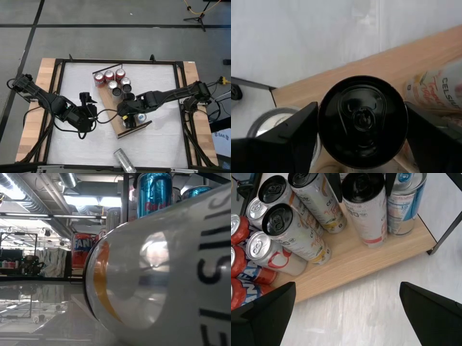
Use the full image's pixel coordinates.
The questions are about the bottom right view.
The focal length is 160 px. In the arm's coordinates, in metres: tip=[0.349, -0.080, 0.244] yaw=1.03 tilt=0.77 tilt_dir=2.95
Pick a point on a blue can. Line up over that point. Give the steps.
Blue can: at (406, 199)
Where the gripper would land: (373, 309)
Offset right in the image ~ 0.070 m
Offset up in the image ~ 0.134 m
Image right, in the arm's axes = (cos(yaw), sin(yaw)) = (cos(1.03), sin(1.03)) = (0.515, 0.857)
Image up, in the arm's axes = (-sin(yaw), cos(yaw)) = (-0.857, 0.515)
Move = offset right * image right + offset up * image up = 0.070 * (0.515, 0.857) + 0.134 * (-0.857, 0.515) = (-0.079, 0.129) m
Target = tip + move = (0.349, -0.080) + (-0.079, 0.129) = (0.270, 0.049) m
Distance to move = sqrt((-0.079)**2 + 0.129**2) = 0.151 m
Lined up already (within 0.02 m)? 0.151 >= 0.02, so no
